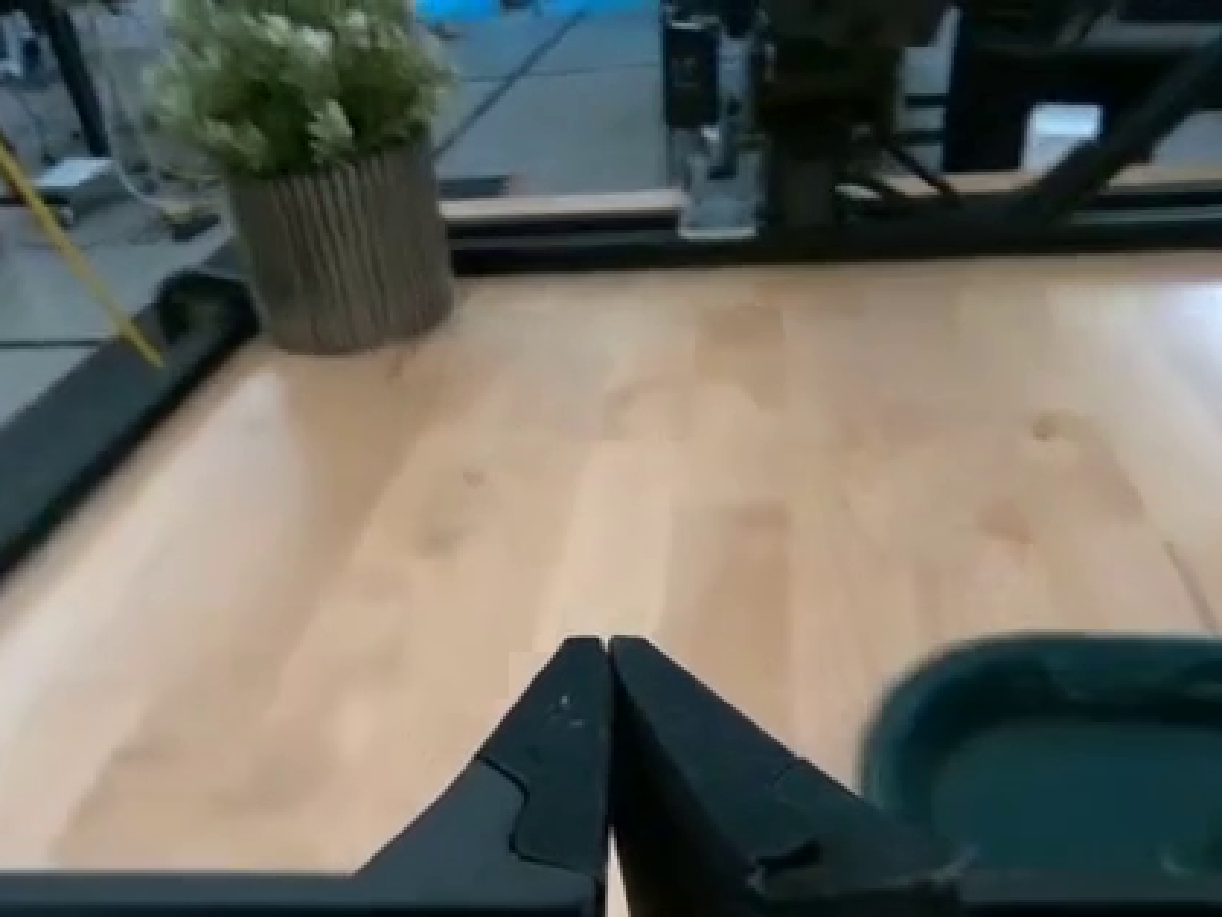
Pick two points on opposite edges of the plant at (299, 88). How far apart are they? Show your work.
Actual size ≈ 16.4 cm
Endpoints: (149, 88), (443, 88)
Size in pixels = 443 − 149 = 294 px
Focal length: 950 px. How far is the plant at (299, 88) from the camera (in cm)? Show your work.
Distance from the camera = focal length × actual size / size in pixels = 950 × 16.4 / 294 = 53.0 cm
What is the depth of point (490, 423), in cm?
50.3
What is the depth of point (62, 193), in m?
3.991
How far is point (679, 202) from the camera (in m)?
0.699
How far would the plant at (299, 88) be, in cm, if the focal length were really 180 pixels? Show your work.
Distance from the camera = focal length × actual size / size in pixels = 180 × 16.4 / 294 = 10.0 cm
